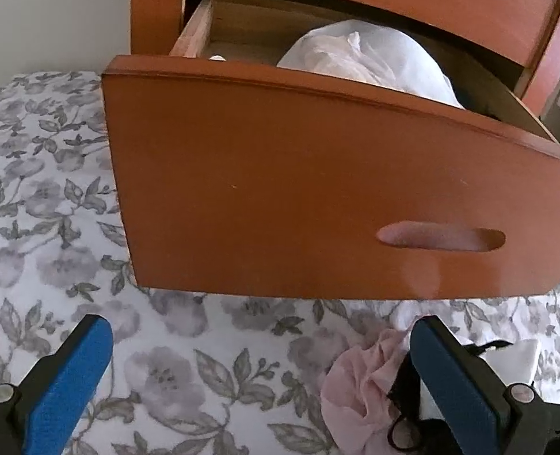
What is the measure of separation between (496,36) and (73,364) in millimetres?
426

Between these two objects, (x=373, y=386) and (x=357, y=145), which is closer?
(x=357, y=145)

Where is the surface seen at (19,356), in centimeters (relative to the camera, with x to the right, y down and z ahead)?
(-25.5, 13.2, 26.3)

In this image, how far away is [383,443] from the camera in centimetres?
26.9

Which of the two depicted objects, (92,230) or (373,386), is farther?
(92,230)

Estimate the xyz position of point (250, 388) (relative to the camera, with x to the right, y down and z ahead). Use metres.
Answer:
(-0.026, 0.151, 0.305)

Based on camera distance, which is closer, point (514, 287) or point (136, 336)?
point (514, 287)

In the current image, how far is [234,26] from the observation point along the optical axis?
1.201ft

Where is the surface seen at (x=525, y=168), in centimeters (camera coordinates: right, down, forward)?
(13.6, -3.1, 15.9)

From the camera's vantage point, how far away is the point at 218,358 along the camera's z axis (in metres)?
0.318

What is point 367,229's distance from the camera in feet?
0.614

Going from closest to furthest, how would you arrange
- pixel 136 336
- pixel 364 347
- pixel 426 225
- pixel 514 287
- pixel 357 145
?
pixel 357 145, pixel 426 225, pixel 514 287, pixel 136 336, pixel 364 347

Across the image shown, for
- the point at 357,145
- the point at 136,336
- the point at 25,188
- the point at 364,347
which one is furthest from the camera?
the point at 25,188

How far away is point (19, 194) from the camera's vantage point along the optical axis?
1.270 feet

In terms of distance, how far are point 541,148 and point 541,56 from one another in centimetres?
26.0

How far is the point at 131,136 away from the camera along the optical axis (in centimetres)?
13.3

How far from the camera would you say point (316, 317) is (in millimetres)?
368

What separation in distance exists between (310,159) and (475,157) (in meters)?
0.084

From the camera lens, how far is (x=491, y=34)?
0.281 m

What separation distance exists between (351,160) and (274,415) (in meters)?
0.248

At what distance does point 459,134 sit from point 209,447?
29.8 centimetres

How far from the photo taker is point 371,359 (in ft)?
1.049

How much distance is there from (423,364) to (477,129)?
0.349ft
